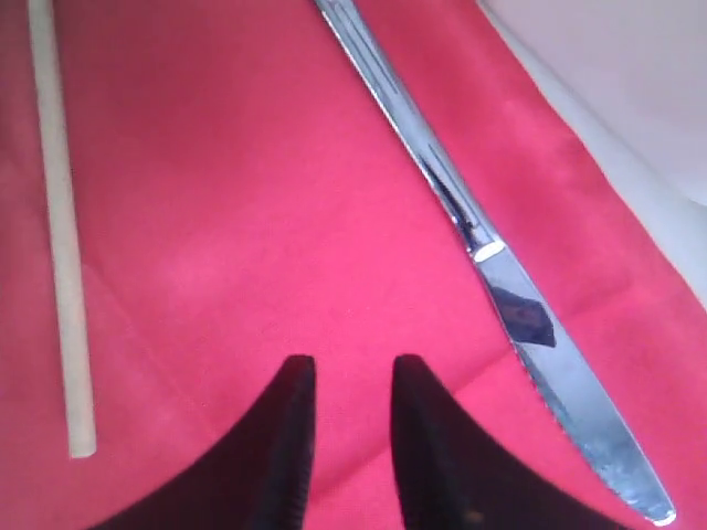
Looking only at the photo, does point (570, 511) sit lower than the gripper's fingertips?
yes
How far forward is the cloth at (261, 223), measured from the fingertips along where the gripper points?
~0.060 m
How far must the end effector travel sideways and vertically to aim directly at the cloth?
0.029 m left, 0.021 m up
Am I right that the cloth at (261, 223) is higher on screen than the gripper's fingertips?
yes
